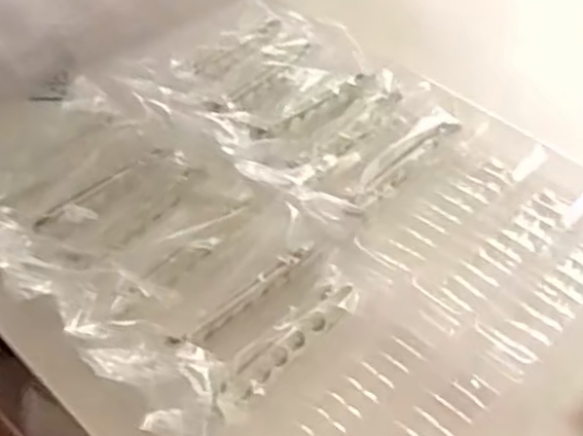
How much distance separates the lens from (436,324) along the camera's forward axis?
1.565 feet

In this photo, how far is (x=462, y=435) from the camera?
0.429 metres

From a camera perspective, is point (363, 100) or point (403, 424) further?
point (363, 100)

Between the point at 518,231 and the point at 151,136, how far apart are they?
28.4cm

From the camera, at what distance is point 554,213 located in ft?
1.738

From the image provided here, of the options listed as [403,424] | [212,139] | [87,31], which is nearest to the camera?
[403,424]

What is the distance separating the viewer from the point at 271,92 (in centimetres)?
64.5

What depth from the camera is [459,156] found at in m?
0.572

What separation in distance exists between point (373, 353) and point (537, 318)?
11.1 cm

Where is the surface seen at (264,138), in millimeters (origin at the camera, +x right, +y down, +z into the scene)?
(-20, -62, 595)

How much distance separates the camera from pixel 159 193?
57.7 centimetres

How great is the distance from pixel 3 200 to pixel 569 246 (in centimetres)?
40.3

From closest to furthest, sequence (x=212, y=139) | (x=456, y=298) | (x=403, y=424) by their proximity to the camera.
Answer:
(x=403, y=424), (x=456, y=298), (x=212, y=139)

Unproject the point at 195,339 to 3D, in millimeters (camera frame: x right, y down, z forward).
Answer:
(-61, 78, 482)

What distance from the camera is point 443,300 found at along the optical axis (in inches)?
19.20

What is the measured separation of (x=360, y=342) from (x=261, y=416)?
0.080m

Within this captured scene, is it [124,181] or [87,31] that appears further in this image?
[87,31]

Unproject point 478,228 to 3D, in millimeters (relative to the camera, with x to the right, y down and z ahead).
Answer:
(135, 8, 529)

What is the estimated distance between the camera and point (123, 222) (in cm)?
56.2

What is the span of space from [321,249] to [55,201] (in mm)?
202

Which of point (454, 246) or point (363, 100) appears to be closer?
point (454, 246)

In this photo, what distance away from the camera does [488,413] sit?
435 millimetres

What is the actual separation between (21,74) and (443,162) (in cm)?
37.9
